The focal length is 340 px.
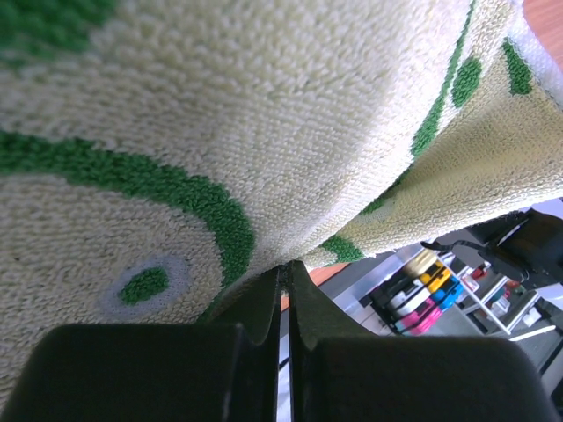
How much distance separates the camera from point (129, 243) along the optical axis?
0.071m

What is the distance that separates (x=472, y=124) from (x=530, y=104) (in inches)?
0.73

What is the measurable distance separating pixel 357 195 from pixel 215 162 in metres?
0.062

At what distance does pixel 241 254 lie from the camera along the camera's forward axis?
10.5 centimetres

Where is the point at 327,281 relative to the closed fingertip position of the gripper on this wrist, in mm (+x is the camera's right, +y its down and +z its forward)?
(41, 46, 187)

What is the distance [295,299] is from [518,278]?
413mm

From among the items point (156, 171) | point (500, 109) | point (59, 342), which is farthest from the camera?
point (500, 109)

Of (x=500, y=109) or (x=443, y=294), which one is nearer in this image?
(x=500, y=109)

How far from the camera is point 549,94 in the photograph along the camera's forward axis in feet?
0.375

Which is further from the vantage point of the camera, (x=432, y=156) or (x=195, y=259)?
(x=432, y=156)

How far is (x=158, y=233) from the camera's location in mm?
75

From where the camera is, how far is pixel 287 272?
120 mm

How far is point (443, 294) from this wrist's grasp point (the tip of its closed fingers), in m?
3.917

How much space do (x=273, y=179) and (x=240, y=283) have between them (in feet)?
0.152

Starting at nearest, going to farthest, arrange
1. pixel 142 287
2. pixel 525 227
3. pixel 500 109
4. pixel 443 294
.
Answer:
1. pixel 142 287
2. pixel 500 109
3. pixel 525 227
4. pixel 443 294

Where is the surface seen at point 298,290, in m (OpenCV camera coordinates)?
(0.003, 0.022, 0.099)

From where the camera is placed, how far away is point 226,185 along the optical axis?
76 millimetres

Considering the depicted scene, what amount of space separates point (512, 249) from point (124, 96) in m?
0.469

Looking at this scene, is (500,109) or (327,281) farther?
(327,281)

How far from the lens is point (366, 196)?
121 millimetres

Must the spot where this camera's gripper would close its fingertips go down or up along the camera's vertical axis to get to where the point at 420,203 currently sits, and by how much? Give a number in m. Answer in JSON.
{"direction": "up", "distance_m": 0.024}

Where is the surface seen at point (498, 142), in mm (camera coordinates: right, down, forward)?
(78, -26, 125)

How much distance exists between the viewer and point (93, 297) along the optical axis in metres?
0.075

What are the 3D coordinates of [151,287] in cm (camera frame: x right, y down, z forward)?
(-3.5, 1.9, 8.8)

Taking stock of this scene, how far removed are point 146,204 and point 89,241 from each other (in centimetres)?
1.2

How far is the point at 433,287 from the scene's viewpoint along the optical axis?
11.963ft

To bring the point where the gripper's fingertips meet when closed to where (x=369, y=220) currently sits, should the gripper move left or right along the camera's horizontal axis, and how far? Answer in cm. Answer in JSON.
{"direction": "right", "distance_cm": 3.5}
